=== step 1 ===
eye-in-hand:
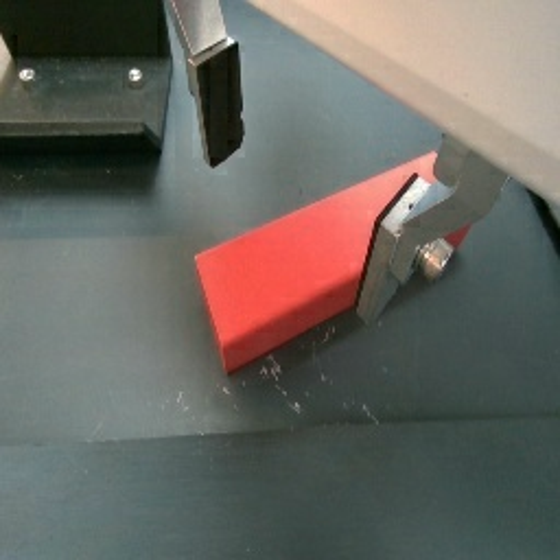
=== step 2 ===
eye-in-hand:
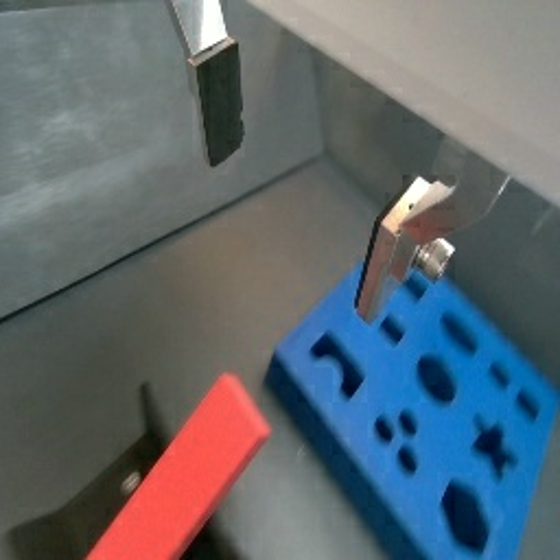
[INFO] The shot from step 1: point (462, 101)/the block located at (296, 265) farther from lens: block located at (296, 265)
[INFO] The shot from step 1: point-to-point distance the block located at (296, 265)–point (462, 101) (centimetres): 10.8
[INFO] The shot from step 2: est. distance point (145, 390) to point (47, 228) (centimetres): 18.8
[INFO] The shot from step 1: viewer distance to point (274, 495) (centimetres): 11.8
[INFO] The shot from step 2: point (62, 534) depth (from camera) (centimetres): 24.7
